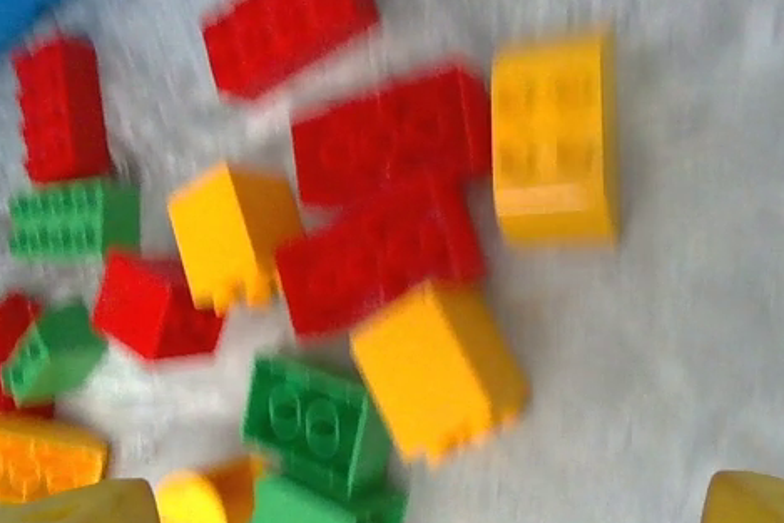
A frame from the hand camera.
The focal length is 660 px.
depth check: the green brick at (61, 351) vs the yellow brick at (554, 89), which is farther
The green brick.
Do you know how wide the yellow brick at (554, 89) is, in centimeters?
Somewhere near 3 cm.
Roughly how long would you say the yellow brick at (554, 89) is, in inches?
around 2 in
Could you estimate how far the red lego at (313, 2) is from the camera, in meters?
It's 0.22 m away.
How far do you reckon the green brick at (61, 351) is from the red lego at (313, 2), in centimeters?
18 cm or so.
